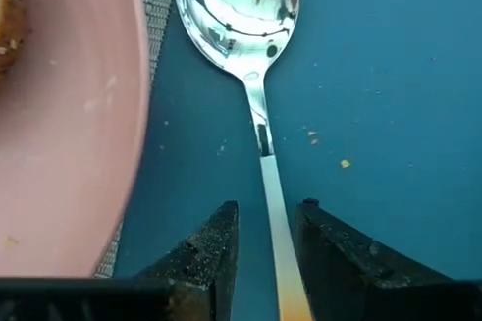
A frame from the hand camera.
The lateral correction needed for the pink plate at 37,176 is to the left.
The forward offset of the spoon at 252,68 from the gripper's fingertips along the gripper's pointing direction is 0.016 metres.
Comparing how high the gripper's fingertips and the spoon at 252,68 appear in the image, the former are lower.
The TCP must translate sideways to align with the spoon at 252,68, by 0.004 metres to the left.
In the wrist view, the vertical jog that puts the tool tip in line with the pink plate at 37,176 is 0.015 metres up.
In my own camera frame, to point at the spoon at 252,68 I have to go up.
